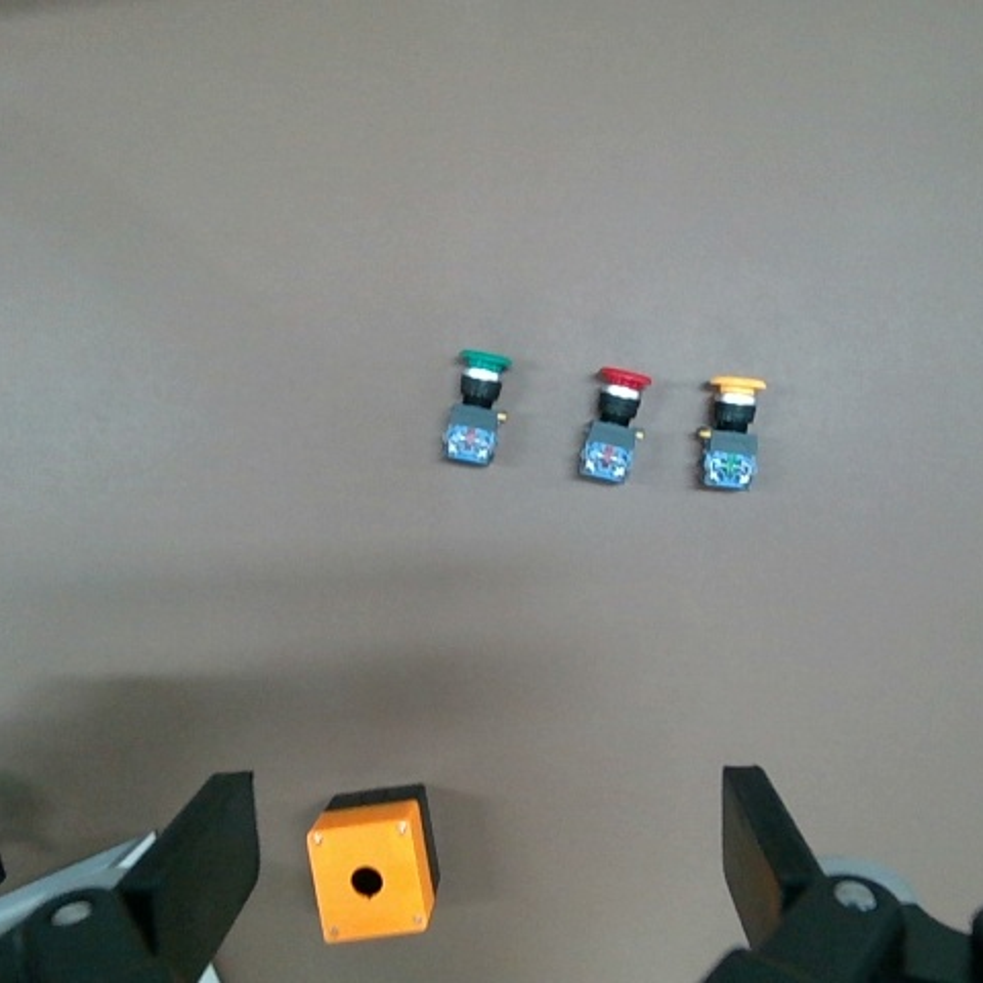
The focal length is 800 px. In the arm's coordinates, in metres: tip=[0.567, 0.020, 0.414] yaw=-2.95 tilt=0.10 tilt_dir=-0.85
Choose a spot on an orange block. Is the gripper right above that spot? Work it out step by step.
Orange block: at (369, 840)
Spot straight below the gripper: (551, 561)
Offset right in the picture ≈ -0.123 m
Offset up in the picture ≈ -0.180 m
Picture right, in the arm's axes = (cos(yaw), sin(yaw)) = (cos(-2.95), sin(-2.95)) = (-0.982, -0.190)
Picture up, in the arm's axes = (-sin(yaw), cos(yaw)) = (0.190, -0.982)
Move = offset right × picture right + offset up × picture up = -0.123 × (-0.982, -0.190) + (-0.180) × (0.190, -0.982) = (0.087, 0.200) m
Target = tip + move = (0.567, 0.020) + (0.087, 0.200) = (0.654, 0.220) m
Length of the move = √(0.087² + 0.200²) = 0.218 m
Lined up (within 0.02 m)? 0.218 ≥ 0.02, so no
